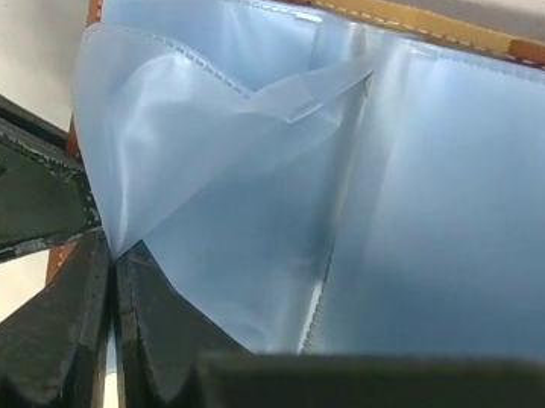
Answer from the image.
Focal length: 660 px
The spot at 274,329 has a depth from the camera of 15 cm.
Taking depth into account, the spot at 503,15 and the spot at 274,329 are 8 cm apart.
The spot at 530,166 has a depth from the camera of 13 cm.
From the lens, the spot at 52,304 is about 10 cm away.
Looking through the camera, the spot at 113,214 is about 13 cm away.
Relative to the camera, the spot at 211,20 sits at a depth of 15 cm.
